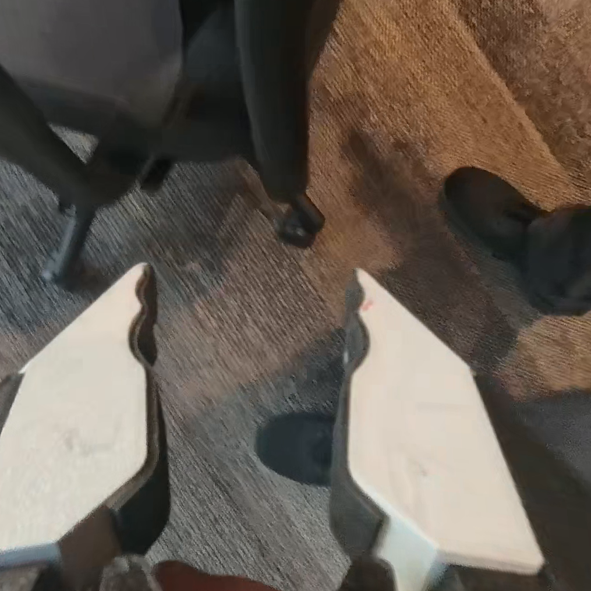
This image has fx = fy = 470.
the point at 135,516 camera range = 6.7 centimeters.
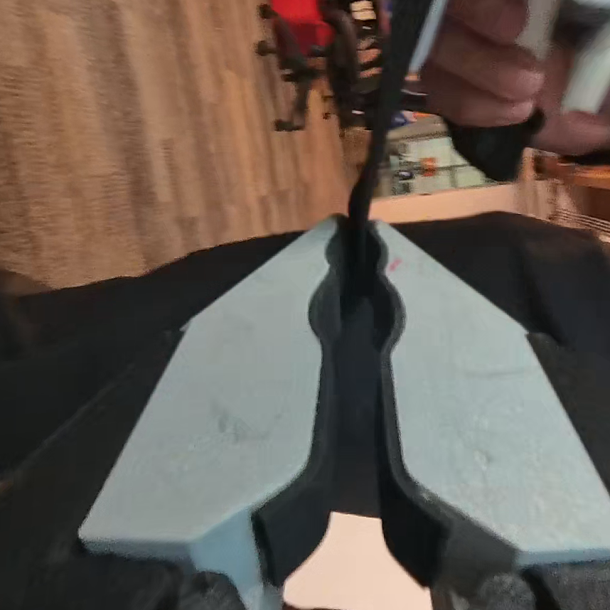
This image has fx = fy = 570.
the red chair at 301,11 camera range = 323.6 centimeters.
